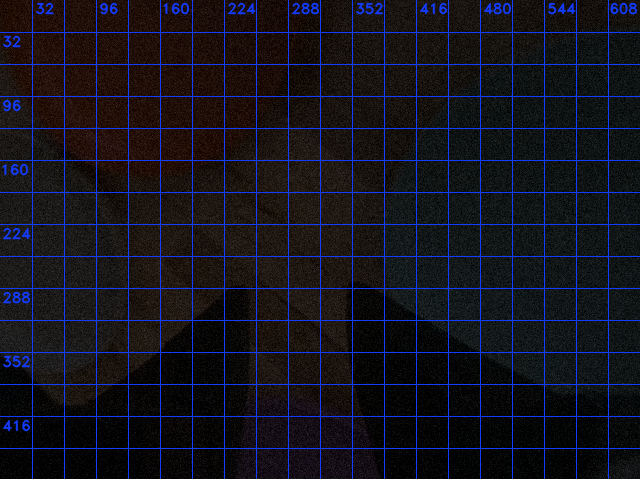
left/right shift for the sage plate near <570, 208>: 6 in to the right
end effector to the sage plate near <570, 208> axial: 5 in
